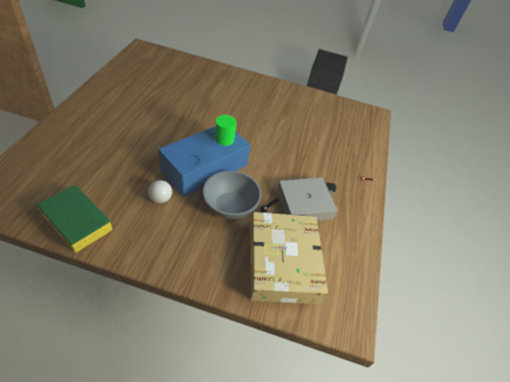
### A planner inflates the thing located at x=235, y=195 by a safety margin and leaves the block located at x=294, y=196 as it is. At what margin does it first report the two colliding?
0.051 m.

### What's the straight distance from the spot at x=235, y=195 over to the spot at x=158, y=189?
0.152 m.

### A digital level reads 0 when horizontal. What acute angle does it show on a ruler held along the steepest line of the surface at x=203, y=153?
1 degree.

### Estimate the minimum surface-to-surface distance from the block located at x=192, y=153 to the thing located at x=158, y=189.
0.017 m.

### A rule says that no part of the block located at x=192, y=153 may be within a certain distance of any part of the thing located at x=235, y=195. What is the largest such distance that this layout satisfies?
0.013 m.

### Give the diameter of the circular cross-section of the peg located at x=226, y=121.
0.040 m.

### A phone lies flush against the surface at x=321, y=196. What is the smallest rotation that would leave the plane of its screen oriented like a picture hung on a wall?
90 degrees.

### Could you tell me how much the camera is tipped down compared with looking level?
48 degrees.

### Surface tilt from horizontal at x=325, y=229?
0 degrees.

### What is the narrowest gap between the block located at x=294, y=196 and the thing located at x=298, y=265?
0.010 m.

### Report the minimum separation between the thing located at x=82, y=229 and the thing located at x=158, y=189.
0.085 m.

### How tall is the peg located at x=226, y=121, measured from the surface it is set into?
0.046 m.

